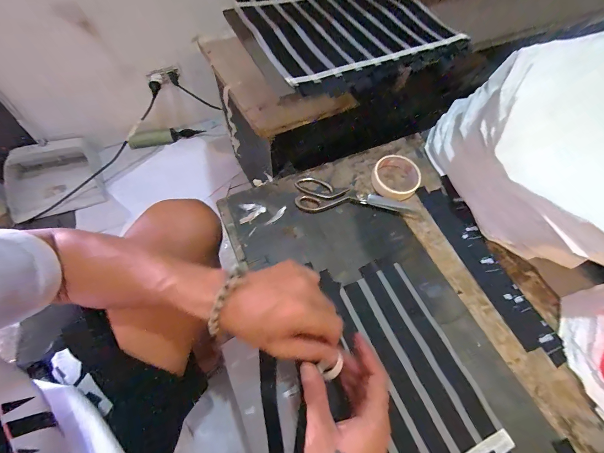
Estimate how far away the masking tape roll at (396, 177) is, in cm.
52.6
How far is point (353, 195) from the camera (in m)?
0.501
